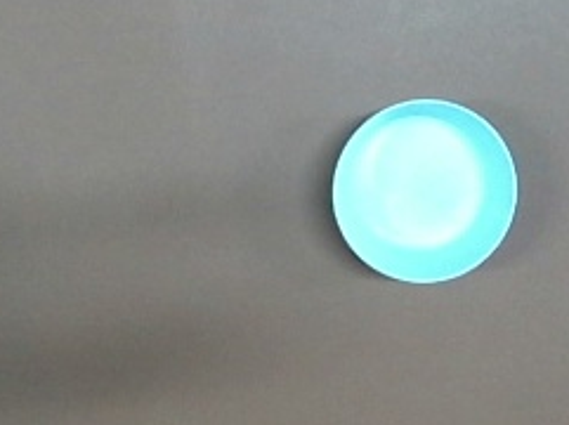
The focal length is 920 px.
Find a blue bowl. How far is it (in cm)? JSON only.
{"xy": [421, 187], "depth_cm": 62.0}
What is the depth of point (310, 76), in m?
0.620
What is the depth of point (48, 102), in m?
0.620
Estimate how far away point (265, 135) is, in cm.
62.6
